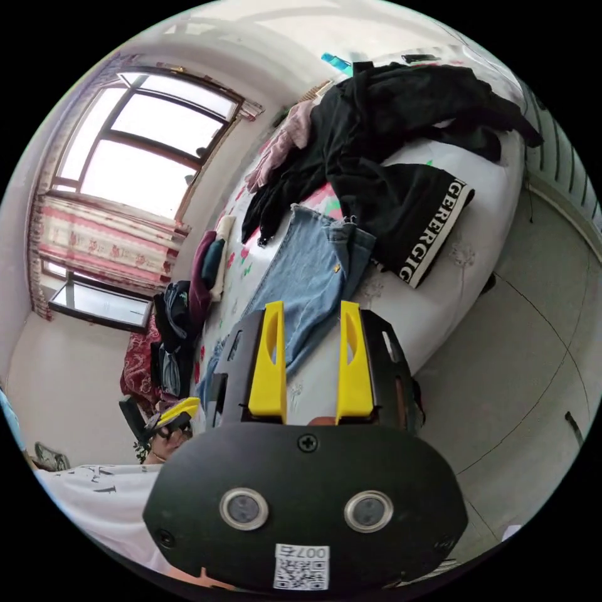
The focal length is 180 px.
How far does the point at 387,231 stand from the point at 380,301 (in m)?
0.099

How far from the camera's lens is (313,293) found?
338 millimetres

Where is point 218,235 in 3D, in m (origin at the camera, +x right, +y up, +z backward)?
(-0.525, 0.450, -0.976)

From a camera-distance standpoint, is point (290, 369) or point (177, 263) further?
point (177, 263)

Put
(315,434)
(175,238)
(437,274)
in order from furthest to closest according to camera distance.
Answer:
1. (175,238)
2. (437,274)
3. (315,434)

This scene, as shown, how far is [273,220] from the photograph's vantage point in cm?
52.4

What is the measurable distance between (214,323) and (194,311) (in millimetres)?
176

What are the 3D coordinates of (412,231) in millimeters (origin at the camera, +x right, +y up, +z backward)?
(138, 96, -185)

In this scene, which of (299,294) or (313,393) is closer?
(313,393)

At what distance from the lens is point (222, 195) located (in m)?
1.734

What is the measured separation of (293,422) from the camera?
11.66 inches

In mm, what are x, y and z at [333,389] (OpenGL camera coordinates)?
(49, -131, -261)

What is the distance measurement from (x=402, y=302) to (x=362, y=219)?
0.148m

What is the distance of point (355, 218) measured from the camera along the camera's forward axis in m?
0.269

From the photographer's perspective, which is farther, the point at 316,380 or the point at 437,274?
the point at 316,380

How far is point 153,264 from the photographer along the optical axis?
170.8 cm

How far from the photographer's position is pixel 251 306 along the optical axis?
20.57 inches

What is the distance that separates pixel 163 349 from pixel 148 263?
138.0 centimetres

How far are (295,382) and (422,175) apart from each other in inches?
16.06

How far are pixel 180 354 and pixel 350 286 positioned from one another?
51.29 inches

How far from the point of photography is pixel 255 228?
0.701 m

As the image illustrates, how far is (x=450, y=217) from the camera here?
0.518 ft

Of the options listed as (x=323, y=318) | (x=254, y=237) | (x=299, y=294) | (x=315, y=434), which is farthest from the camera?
(x=254, y=237)
